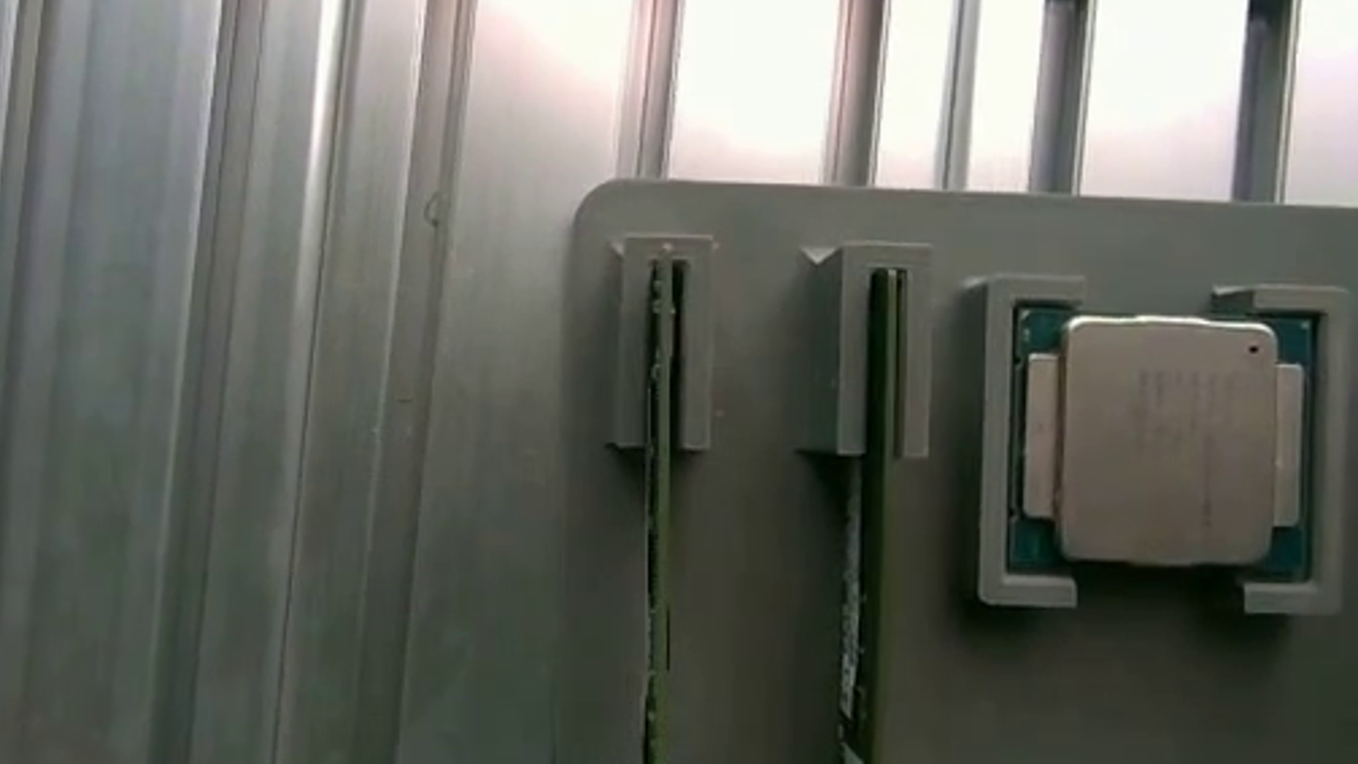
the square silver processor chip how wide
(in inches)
1.5 inches
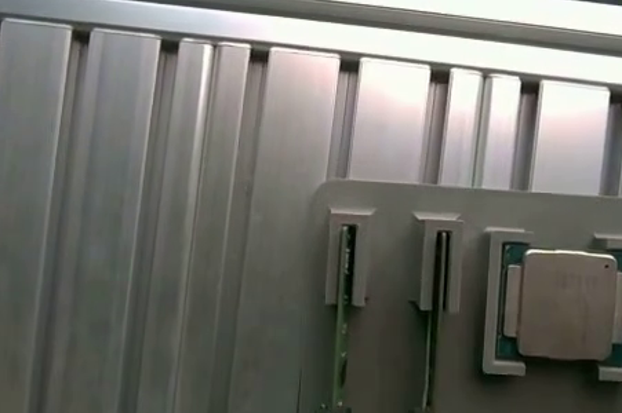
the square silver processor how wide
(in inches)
1.5 inches
